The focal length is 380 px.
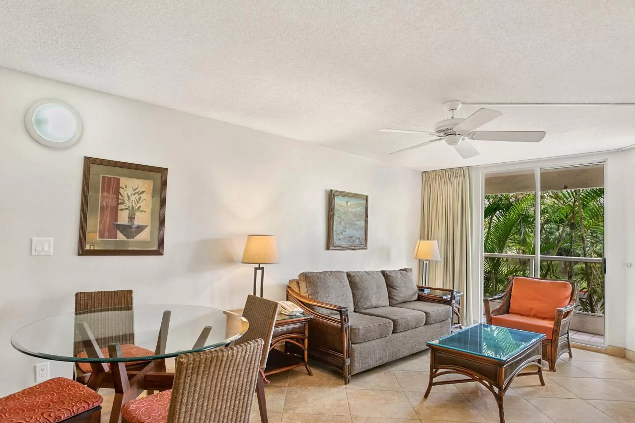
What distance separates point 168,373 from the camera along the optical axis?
83.1 inches

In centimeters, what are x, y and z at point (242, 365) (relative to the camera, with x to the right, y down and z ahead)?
(-31, 64, 153)

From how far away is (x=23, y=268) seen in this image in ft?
8.32

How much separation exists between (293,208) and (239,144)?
940 mm

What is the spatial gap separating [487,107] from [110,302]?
3297 millimetres

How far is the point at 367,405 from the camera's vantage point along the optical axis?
9.38 ft

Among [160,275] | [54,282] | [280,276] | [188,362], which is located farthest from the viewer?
[280,276]

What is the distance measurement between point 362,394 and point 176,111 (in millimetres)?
2921

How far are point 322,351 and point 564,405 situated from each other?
196 cm

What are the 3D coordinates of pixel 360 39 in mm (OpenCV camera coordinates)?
(235, -960, 2168)

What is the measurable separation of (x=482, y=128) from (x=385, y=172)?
1.77 m

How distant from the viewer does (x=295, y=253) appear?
427cm

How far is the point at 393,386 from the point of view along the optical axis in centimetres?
325

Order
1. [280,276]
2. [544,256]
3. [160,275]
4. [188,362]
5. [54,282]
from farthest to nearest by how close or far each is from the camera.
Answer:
[544,256], [280,276], [160,275], [54,282], [188,362]

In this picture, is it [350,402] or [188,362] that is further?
[350,402]

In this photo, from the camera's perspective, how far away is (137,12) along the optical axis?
1.92 metres

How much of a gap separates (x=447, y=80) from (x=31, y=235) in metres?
3.12

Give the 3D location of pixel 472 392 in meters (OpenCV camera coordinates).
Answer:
(1.28, 1.51, 3.16)

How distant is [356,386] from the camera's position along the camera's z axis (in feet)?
10.5

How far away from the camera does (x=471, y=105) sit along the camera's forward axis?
317cm

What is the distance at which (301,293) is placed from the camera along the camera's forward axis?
12.8 feet

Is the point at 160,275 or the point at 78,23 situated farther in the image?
the point at 160,275

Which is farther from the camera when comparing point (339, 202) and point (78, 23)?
point (339, 202)
